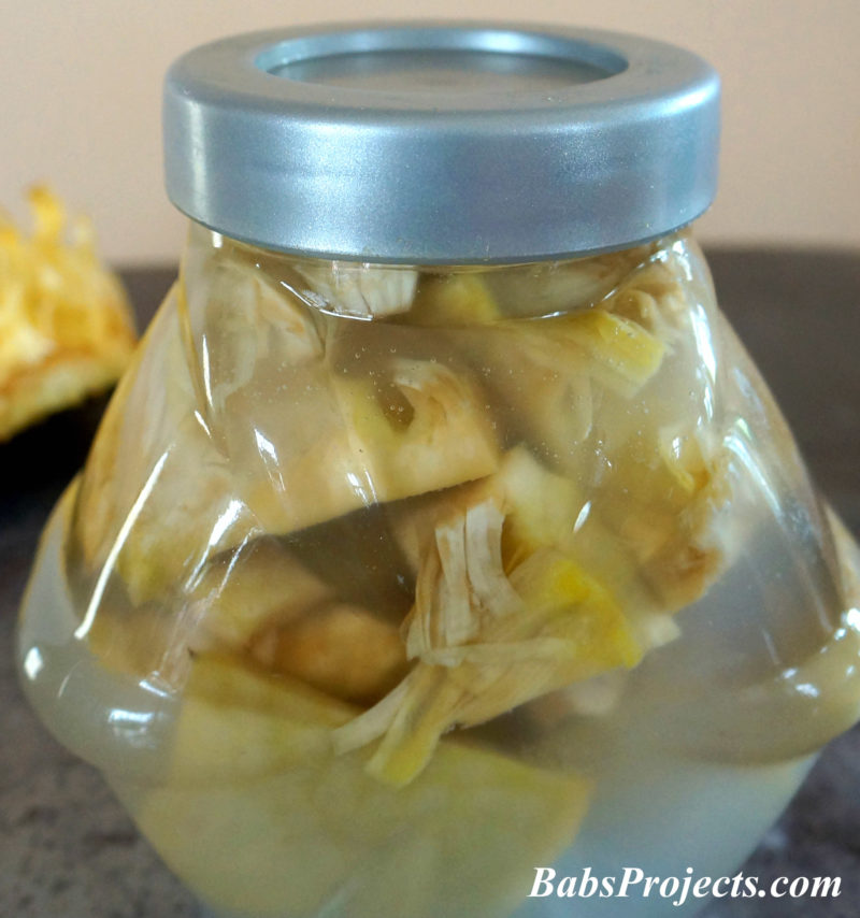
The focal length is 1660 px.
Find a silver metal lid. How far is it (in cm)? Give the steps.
Location: (443, 139)
Edge pixels: (168, 139), (718, 139)
Size in pixels = 718 - 168 = 550 px
True size ~ 9.3 cm
Distance from the camera = focal length * true size / size in pixels = 1660 * 9.3 / 550 = 28.1 cm
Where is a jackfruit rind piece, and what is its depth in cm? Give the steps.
Location: (158, 477)
Edge pixels: (156, 598), (171, 292)
Size in pixels = sqrt((171 - 156)**2 + (598 - 292)**2) = 306 px
True size ~ 5.7 cm
Distance from the camera = focal length * true size / size in pixels = 1660 * 5.7 / 306 = 30.9 cm
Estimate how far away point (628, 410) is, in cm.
29.4
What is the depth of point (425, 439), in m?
0.288
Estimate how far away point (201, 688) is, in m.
0.297
